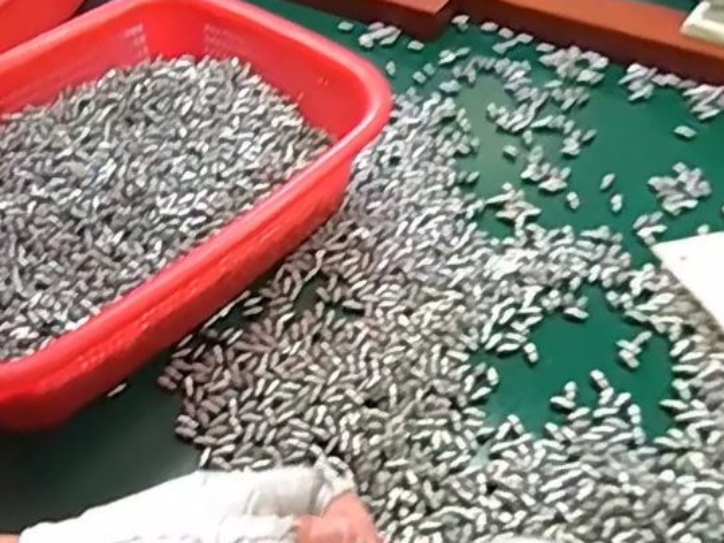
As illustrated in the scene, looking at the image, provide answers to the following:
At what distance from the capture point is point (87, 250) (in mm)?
371

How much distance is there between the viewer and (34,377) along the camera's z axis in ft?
0.914

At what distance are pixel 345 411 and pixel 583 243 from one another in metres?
0.173

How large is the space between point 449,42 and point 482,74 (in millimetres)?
47

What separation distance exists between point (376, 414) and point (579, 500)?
0.291 ft

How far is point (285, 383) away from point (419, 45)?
1.048 ft

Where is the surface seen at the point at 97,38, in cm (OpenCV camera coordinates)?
(-16.8, -14.8, 46.3)

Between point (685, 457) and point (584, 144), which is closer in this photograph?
point (685, 457)

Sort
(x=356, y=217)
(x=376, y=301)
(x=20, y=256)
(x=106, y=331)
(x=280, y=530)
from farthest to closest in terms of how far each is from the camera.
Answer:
(x=356, y=217), (x=376, y=301), (x=20, y=256), (x=106, y=331), (x=280, y=530)

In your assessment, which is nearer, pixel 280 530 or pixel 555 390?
pixel 280 530

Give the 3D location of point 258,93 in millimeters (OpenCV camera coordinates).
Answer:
(-65, -108, 463)

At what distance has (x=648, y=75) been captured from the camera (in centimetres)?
55.8

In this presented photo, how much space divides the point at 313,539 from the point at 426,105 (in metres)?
0.358

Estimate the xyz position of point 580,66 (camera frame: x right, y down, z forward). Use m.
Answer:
(0.144, -0.140, 0.566)

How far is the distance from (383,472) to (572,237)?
0.187 meters

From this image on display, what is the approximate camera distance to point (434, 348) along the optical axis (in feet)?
1.262

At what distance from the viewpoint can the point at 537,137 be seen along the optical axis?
511mm

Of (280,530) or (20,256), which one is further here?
(20,256)

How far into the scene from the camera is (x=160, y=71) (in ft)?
1.536

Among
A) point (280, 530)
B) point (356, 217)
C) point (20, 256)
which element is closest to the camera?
point (280, 530)

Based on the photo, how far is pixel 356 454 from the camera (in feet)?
1.116

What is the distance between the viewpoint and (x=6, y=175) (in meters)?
0.390

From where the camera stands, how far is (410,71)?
556 millimetres
